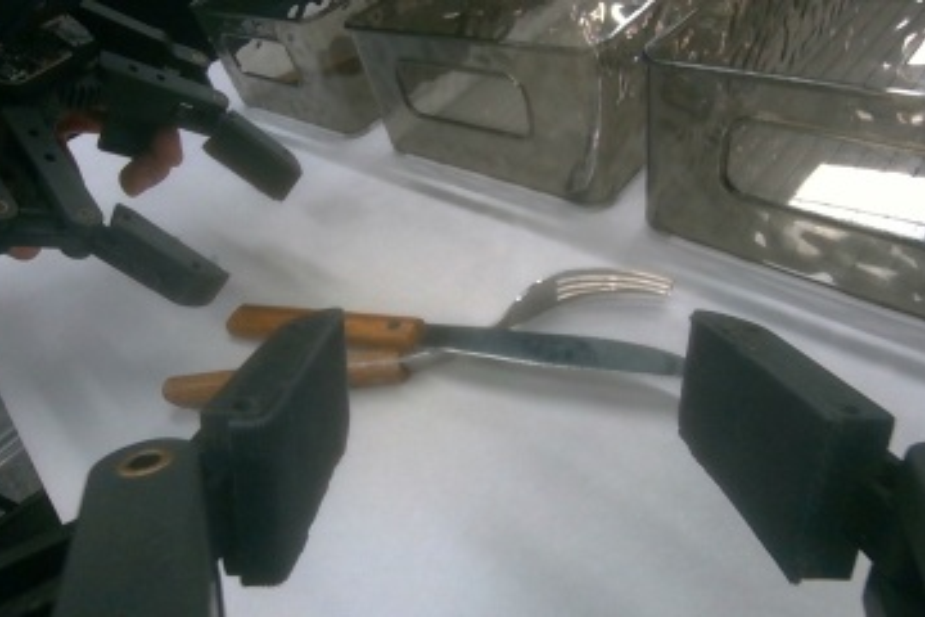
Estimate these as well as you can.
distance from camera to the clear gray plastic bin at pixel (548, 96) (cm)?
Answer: about 23.2 cm
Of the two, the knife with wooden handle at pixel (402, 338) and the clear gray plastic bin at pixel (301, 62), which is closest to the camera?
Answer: the knife with wooden handle
